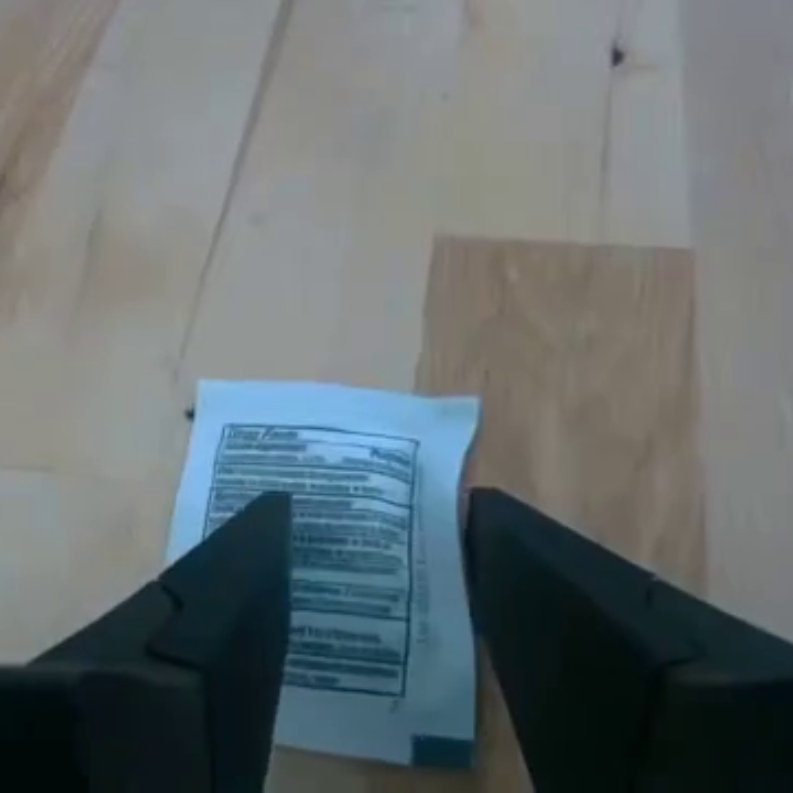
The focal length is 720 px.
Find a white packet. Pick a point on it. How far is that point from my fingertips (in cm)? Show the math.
Where the fingertips would meet: pixel (386, 528), depth ≈ 11.0 cm
White packet: pixel (351, 448), depth ≈ 11.8 cm
Ahead = object depth − fingertip depth = 11.8 − 11.0 = 0.8 cm
Right of the fingertips ≈ -0.5 cm
Down from the fingertips ≈ -1.2 cm
Total distance = √(ahead² + right² + down²) = √(0.8² + (-0.5)² + (-1.2)²) = 1.5 cm
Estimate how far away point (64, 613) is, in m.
0.11
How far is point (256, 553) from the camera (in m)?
0.08
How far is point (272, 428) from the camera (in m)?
0.12
